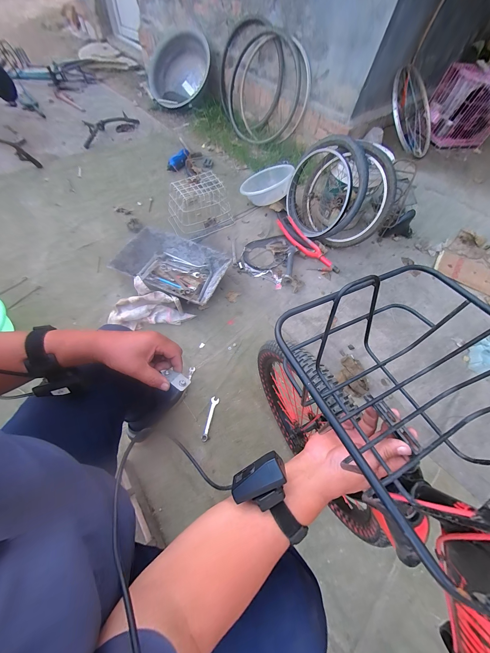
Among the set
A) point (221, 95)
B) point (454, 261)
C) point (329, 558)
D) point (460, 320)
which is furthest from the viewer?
point (221, 95)

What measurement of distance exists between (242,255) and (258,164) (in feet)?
2.596

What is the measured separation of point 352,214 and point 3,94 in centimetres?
260.4

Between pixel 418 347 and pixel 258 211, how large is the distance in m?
1.143

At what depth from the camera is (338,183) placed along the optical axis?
3.862ft

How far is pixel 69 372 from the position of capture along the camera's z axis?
0.355 m

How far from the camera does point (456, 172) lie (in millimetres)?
1581

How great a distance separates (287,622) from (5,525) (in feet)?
1.049

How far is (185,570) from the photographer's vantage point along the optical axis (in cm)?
24.1

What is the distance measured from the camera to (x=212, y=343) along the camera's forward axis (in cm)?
98.6

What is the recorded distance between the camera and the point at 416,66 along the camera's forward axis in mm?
1406

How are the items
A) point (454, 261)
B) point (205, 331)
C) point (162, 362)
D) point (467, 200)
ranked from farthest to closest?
1. point (467, 200)
2. point (454, 261)
3. point (205, 331)
4. point (162, 362)

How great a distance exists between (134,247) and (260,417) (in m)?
0.969

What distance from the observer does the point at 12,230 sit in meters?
1.281

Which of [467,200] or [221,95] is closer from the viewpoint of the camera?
[467,200]

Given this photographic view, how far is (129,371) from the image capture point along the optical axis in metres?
0.341

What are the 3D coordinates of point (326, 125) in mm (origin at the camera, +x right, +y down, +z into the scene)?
(533, -1309, 1475)

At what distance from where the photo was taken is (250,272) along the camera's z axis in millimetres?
1195

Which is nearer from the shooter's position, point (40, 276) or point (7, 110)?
point (40, 276)

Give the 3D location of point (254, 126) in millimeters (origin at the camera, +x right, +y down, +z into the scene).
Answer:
(77, -1565, 1769)

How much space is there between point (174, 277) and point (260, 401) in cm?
72.0

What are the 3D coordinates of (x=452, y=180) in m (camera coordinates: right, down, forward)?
(1.412, -0.993, 1.538)

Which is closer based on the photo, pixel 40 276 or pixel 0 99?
pixel 40 276
